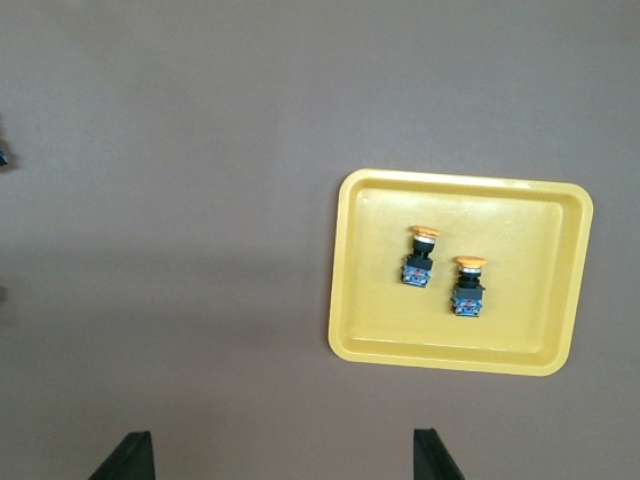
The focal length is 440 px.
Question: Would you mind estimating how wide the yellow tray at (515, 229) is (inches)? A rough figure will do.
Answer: Approximately 13in.

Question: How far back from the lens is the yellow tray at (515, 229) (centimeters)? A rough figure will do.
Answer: Approximately 61cm.

